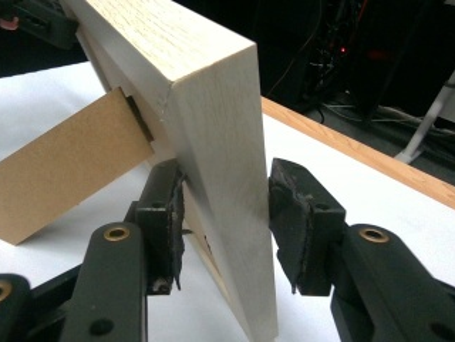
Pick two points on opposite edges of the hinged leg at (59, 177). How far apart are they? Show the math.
Physical size ≈ 5.0 cm
Edges: (35, 140), (77, 203)
Apparent size = √((77 − 35)² + (203 − 140)²) = 76 px
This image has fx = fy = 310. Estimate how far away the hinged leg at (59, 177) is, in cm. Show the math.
Depth = focal length × physical size / apparent size = 310 × 5.0 / 76 = 20.4 cm
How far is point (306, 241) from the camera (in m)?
0.073
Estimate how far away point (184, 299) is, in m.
0.223
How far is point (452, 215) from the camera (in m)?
0.315
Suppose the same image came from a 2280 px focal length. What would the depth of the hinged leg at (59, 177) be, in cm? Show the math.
Depth = focal length × physical size / apparent size = 2280 × 5.0 / 76 = 150.0 cm
